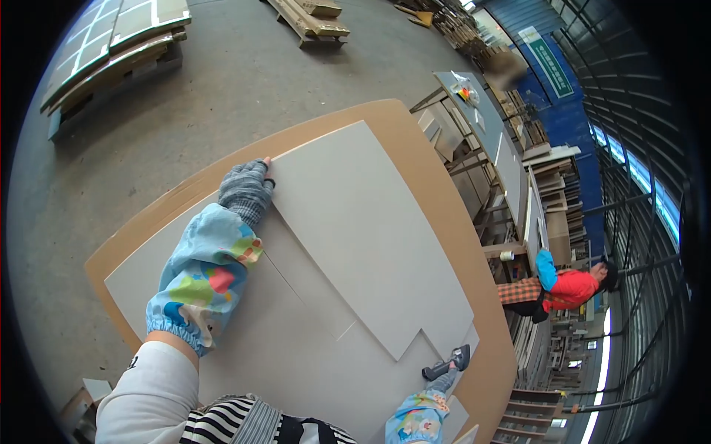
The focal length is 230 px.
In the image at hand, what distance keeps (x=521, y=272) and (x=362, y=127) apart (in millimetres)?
2377

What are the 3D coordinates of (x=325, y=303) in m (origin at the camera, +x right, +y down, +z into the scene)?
(-0.052, 0.140, 0.424)

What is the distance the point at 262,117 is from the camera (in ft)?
4.22

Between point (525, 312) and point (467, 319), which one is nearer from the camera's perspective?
point (467, 319)

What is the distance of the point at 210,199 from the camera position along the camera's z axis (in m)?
0.34

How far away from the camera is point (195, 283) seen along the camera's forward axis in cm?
23.0

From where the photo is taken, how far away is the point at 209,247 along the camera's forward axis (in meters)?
0.25

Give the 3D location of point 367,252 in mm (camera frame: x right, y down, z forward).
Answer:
(32, 46, 484)

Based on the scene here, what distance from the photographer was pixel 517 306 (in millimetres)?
1332

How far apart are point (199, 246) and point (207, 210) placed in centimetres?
6.3

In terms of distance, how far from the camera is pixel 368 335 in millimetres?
449

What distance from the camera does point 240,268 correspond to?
292mm

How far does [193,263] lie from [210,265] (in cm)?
2.7

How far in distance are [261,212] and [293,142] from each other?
0.22 meters

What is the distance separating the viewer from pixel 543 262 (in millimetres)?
1088

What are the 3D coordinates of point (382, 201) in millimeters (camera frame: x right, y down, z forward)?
(70, -71, 528)

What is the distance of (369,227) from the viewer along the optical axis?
495 mm

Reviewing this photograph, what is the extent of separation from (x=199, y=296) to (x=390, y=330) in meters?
0.40

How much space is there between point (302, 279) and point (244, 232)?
165 millimetres
